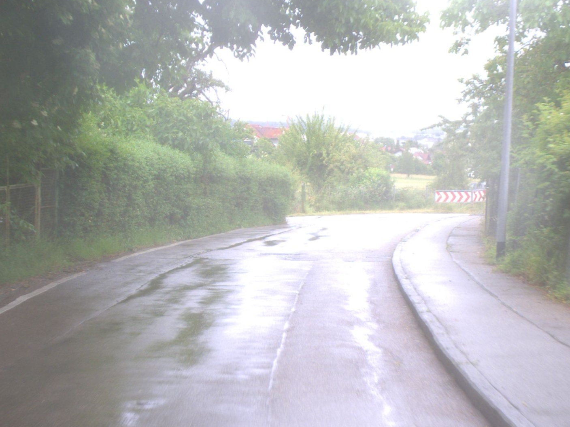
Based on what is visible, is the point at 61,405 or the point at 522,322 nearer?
the point at 61,405

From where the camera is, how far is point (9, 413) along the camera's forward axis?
884 cm

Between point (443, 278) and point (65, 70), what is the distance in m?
5.68

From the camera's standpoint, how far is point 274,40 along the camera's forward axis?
802 inches

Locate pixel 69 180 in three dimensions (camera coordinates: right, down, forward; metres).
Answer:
(-3.52, -0.54, 22.68)

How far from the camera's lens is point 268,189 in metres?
40.6

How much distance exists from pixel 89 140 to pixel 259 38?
4763 mm

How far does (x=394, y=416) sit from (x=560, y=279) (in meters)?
7.82

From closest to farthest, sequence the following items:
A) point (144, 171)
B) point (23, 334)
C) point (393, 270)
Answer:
point (23, 334) < point (393, 270) < point (144, 171)

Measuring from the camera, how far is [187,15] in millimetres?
21359

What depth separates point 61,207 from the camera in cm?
2258

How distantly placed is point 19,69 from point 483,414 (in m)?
10.2

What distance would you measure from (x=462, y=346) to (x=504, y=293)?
505 centimetres

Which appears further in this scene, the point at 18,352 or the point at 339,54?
the point at 339,54

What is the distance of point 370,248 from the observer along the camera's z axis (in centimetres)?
2790

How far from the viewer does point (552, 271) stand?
56.3 feet

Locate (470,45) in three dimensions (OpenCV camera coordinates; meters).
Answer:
(4.09, -3.69, 30.58)

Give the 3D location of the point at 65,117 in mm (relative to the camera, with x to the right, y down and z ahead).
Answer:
(-2766, -1209, 17463)

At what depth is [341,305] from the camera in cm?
1644

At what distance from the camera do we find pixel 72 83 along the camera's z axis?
1673 centimetres

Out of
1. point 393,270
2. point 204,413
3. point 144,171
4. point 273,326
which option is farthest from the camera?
point 144,171

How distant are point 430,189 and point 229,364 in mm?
63991
